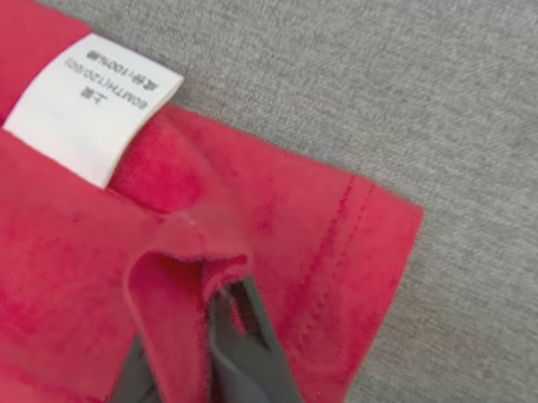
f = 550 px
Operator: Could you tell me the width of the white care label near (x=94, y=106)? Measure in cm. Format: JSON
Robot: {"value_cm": 2.7}
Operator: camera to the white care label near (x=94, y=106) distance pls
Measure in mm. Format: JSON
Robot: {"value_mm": 126}
